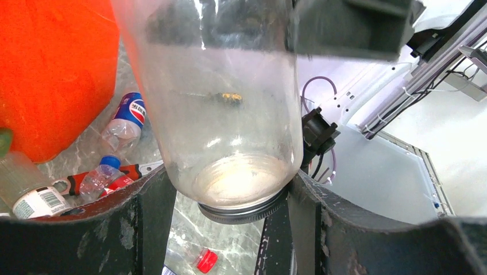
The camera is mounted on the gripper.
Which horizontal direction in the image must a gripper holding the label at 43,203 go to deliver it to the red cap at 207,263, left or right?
right
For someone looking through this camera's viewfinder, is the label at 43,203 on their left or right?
left
